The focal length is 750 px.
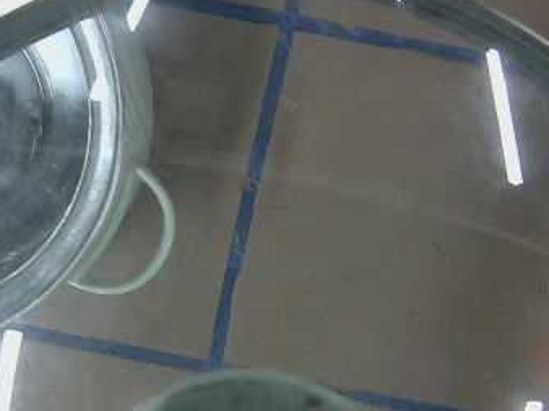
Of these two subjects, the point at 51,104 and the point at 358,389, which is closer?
the point at 51,104

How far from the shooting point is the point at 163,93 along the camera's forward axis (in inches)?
18.98

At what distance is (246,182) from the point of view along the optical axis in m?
0.497

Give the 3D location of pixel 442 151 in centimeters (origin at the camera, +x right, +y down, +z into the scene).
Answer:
(10.6, -3.4, 49.5)

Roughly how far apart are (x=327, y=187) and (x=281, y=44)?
97mm

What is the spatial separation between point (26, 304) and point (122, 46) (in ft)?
0.457

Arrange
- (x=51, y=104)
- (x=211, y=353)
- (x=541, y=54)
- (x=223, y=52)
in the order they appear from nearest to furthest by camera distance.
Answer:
(x=541, y=54), (x=51, y=104), (x=223, y=52), (x=211, y=353)

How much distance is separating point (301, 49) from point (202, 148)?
0.089m

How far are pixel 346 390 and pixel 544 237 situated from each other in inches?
6.48

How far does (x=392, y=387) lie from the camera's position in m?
0.527

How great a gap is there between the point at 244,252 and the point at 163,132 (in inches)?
3.81

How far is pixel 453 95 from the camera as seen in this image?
48.7 centimetres

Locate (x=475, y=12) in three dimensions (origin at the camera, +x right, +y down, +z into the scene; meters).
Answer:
(0.050, -0.048, 0.196)

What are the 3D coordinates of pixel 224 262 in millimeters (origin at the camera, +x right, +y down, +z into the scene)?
(-34, 38, 505)

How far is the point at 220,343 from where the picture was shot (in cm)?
51.4

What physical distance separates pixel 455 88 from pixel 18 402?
33.6 cm

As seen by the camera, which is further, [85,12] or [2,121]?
[2,121]

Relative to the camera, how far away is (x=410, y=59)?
488mm

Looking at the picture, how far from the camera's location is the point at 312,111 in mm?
492

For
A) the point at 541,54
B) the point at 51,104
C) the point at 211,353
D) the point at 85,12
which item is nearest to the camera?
the point at 85,12

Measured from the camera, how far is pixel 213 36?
48.0 centimetres

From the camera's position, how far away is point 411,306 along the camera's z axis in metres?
0.519
